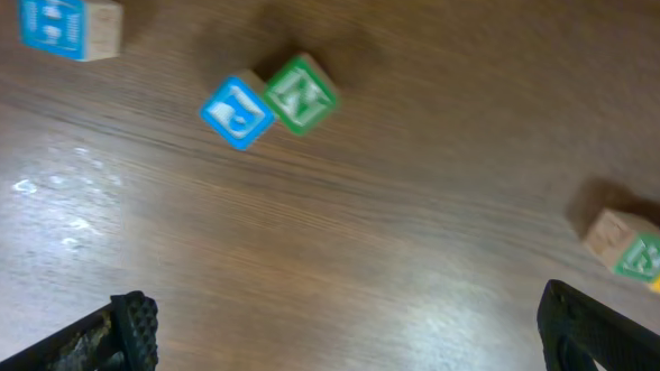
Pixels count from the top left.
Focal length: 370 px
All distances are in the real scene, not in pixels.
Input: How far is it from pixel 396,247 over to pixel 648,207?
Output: 167 mm
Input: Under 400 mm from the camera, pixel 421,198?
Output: yes
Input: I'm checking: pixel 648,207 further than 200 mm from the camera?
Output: yes
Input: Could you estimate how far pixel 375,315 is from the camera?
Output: 287 mm
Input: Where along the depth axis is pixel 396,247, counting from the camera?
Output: 259 mm
